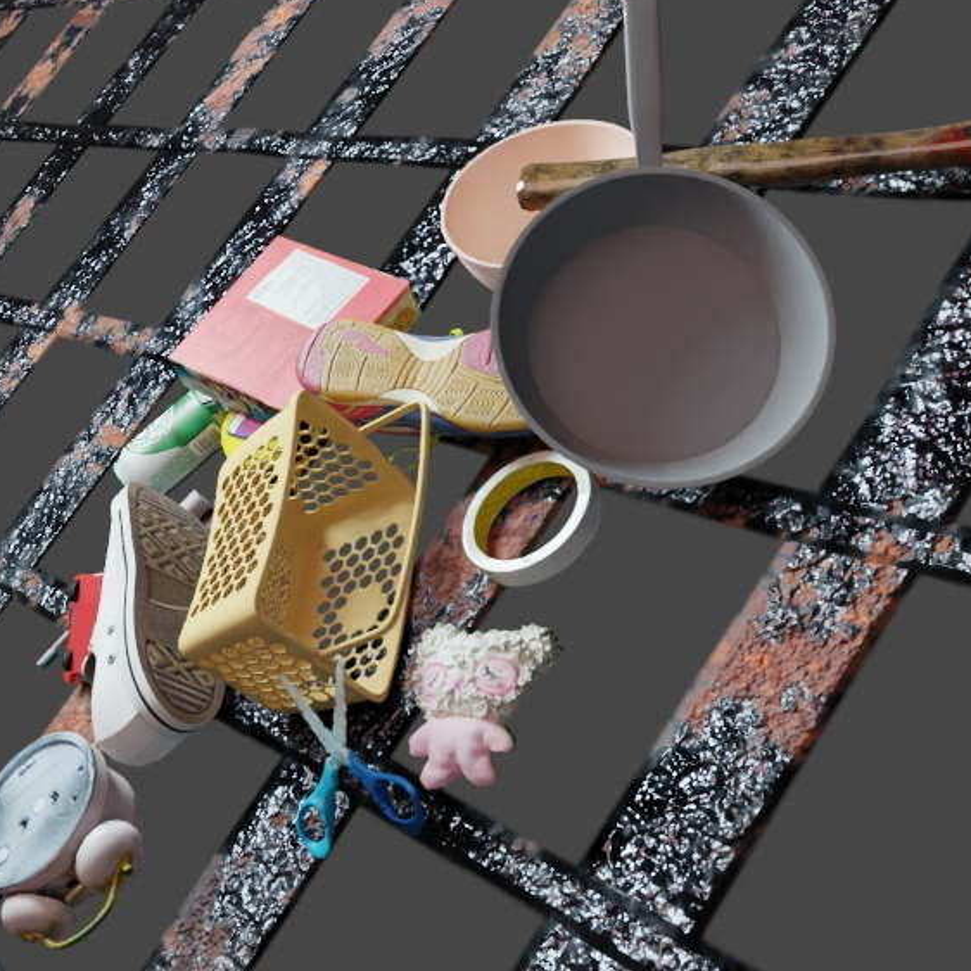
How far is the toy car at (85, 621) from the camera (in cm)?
123.1
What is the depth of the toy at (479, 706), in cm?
94.0
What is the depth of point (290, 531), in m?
0.962
